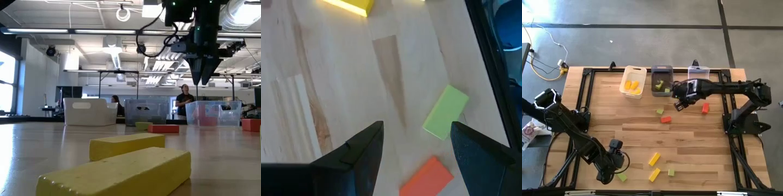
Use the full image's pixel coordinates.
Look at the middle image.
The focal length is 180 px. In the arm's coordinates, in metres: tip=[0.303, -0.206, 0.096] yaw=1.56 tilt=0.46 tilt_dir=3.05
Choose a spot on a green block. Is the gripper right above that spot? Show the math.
Green block: pixel (446, 111)
Going straight down, the gripper lands at: (409, 124)
Error right in the image ≈ 0.044 m
Error up in the image ≈ 0.015 m
Image right, in the arm's axes = (cos(yaw), sin(yaw)) = (cos(1.56), sin(1.56)) = (0.011, 1.000)
Image up, in the arm's axes = (-sin(yaw), cos(yaw)) = (-1.000, 0.011)
Move = error right × image right + error up × image up = 0.044 × (0.011, 1.000) + 0.015 × (-1.000, 0.011) = (-0.015, 0.044) m
New position = tip + move = (0.303, -0.206) + (-0.015, 0.044) = (0.288, -0.162) m
Distance to move = √((-0.015)² + 0.044²) = 0.046 m
Lined up (within 0.02 m)? 0.046 ≥ 0.02, so no
